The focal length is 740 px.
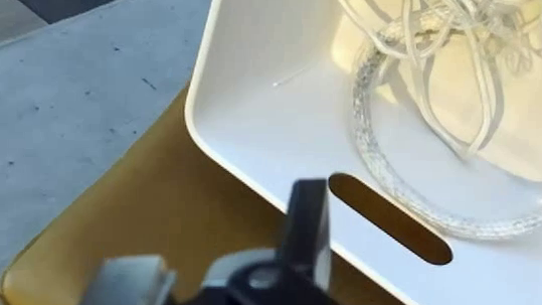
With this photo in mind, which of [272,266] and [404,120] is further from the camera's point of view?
[404,120]

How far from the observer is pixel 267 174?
1.609ft

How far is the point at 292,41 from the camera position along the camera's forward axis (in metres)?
0.542

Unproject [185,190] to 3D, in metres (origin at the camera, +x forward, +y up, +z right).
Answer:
(0.545, -0.027, -0.059)

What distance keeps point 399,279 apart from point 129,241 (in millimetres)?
184

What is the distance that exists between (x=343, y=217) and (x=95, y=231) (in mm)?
165

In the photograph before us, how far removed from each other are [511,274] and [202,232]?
21.3cm

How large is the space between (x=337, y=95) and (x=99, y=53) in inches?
15.98

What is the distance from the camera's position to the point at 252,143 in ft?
1.671

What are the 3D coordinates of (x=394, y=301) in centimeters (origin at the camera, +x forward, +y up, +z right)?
(51.1, -10.4, 8.6)

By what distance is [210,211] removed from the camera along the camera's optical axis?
53.9 centimetres

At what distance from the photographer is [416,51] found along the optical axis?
1.784 feet

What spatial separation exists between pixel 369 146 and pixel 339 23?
0.343 ft

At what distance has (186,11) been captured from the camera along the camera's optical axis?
100.7 cm

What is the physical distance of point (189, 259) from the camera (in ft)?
1.684

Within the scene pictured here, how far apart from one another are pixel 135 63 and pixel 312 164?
0.442 metres

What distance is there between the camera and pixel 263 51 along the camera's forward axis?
0.525 meters

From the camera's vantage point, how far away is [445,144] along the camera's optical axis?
559mm

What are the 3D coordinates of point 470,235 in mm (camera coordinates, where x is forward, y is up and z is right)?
(494, -57, 136)
